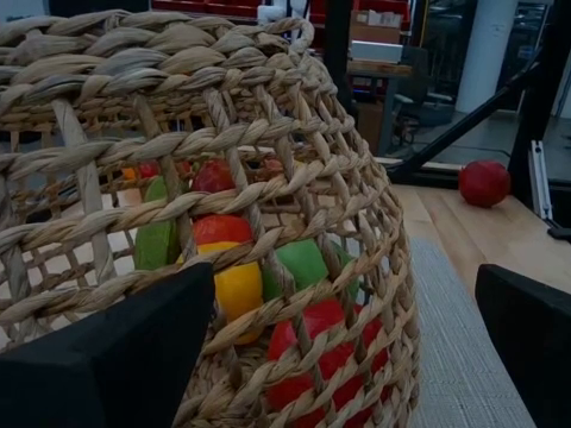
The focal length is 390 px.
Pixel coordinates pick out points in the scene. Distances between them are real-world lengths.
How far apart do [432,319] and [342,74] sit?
18.61 inches

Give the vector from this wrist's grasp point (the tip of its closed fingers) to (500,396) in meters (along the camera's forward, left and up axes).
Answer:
(0.171, -0.145, -0.120)

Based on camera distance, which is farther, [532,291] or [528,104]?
[528,104]

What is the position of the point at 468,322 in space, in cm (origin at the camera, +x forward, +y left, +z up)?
(35.7, -17.7, -10.5)

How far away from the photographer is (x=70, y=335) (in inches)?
2.61

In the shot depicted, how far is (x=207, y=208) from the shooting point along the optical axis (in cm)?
11.2

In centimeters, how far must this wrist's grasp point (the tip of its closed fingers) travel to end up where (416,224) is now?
48.1

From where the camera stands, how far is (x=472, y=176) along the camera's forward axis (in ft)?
2.146

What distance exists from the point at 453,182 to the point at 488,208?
0.394 feet

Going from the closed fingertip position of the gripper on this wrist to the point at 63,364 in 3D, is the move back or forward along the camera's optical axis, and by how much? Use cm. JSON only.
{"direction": "back", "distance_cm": 5.3}

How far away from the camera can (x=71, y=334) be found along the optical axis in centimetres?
6.7

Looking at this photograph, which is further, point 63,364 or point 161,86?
point 161,86

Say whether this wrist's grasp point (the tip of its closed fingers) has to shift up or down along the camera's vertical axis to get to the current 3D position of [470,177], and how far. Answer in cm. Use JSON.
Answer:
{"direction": "up", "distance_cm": 8.5}

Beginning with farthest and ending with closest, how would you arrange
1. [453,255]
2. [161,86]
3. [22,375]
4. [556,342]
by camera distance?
[453,255]
[161,86]
[556,342]
[22,375]

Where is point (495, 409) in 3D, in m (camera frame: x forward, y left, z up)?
(0.268, -0.155, -0.144)

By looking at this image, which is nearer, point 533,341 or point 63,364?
point 63,364

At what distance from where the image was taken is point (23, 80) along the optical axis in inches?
4.77

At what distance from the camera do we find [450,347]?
32.5 cm

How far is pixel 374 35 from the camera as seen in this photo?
3211 millimetres

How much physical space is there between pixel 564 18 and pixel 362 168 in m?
0.610

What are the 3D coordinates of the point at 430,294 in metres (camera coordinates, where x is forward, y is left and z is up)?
(0.397, -0.154, -0.085)

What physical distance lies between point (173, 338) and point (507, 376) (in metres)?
0.316

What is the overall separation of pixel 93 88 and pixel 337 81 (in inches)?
24.30

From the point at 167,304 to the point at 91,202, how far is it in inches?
1.82

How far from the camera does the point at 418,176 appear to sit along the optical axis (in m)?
0.742

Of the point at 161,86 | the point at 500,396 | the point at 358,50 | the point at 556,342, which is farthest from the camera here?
the point at 358,50

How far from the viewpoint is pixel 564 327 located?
7.1 cm
